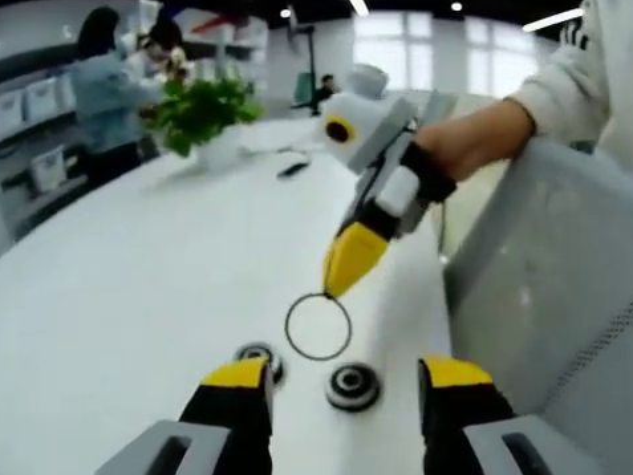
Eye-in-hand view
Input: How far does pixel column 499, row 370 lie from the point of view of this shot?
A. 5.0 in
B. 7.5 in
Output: B. 7.5 in
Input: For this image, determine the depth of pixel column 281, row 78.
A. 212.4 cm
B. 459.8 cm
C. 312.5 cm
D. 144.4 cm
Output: B. 459.8 cm
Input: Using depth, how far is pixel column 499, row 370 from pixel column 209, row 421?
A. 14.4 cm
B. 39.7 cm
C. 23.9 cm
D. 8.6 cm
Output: C. 23.9 cm
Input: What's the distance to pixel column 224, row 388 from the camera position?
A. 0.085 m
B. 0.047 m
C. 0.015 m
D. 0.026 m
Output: A. 0.085 m
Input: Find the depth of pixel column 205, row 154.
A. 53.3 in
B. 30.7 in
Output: B. 30.7 in
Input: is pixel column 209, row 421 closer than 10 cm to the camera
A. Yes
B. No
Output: A. Yes
